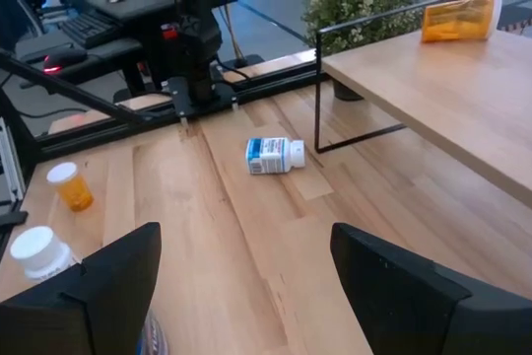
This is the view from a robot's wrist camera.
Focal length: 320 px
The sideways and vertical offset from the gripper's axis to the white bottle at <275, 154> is 67 mm right and 70 mm down.
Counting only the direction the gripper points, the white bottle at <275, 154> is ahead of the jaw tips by 343 mm.
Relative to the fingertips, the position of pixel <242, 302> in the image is lower.
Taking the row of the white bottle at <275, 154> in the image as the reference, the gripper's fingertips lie below it.
